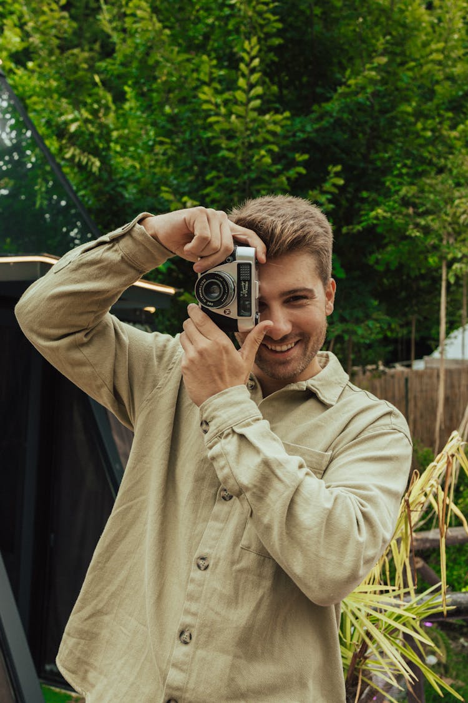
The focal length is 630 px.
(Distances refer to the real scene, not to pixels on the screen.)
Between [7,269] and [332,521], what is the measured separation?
234cm

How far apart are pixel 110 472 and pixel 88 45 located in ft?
16.0

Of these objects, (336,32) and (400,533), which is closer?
(400,533)

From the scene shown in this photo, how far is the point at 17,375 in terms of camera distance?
389 centimetres

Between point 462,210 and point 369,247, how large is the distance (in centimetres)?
92

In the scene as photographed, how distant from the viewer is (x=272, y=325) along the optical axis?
4.40 ft

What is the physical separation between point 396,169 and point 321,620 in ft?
16.8

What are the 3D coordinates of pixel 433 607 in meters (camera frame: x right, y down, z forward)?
(0.78, 0.99, 2.44)

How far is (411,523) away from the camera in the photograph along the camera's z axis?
7.64ft

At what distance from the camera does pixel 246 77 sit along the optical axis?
5.19 m

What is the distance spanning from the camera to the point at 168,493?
138cm

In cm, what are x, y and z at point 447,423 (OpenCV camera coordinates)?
(287, 97, 844)

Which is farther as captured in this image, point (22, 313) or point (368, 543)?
point (22, 313)

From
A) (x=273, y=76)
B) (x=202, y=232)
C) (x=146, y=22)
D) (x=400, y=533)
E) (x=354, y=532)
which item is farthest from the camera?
(x=273, y=76)

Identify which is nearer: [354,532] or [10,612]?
[354,532]

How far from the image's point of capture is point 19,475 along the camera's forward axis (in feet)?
12.7

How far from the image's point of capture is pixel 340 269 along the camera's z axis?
5.50 meters

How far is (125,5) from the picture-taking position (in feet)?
18.9

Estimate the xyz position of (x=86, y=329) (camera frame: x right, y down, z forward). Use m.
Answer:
(-0.33, -0.05, 1.42)

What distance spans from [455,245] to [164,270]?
2.91 m

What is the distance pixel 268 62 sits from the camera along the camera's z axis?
5516mm

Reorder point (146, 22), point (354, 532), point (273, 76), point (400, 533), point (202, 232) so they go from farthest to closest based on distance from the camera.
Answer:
point (273, 76) → point (146, 22) → point (400, 533) → point (202, 232) → point (354, 532)

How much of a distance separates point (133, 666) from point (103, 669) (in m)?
0.09
